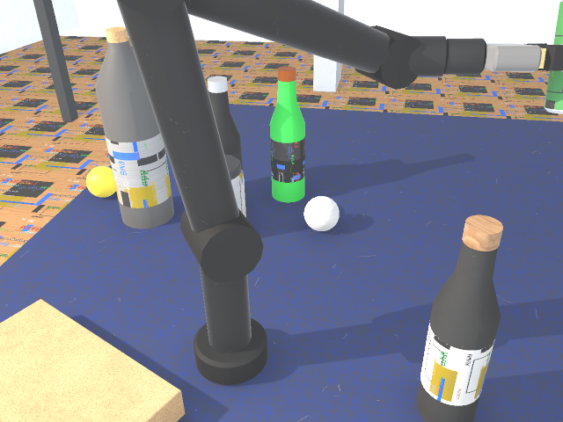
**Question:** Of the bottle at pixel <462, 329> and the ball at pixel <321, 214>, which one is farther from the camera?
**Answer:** ball

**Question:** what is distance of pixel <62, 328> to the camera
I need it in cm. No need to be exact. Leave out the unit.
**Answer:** 62

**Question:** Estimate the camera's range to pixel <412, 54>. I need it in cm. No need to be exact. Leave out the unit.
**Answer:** 64

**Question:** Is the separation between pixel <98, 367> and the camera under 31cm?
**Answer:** No.

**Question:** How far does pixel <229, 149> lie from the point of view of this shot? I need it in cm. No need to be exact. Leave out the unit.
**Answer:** 84

